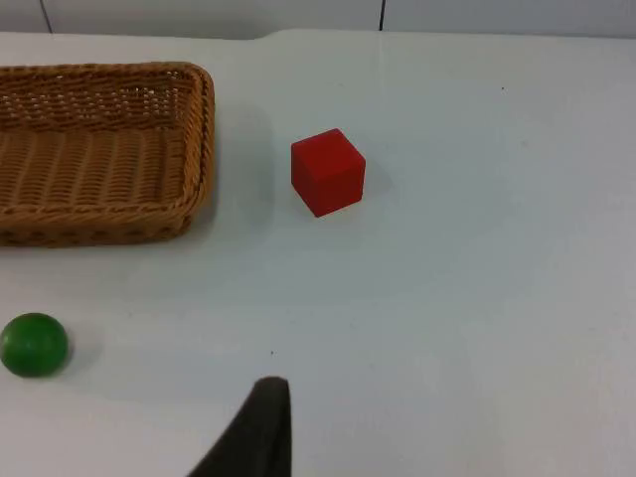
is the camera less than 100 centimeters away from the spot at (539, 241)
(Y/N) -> Y
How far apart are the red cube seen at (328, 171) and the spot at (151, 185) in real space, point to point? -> 15.6 centimeters
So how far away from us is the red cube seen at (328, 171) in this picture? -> Maybe 49.4 centimeters.
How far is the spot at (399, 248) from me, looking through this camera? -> About 50.4 centimeters.
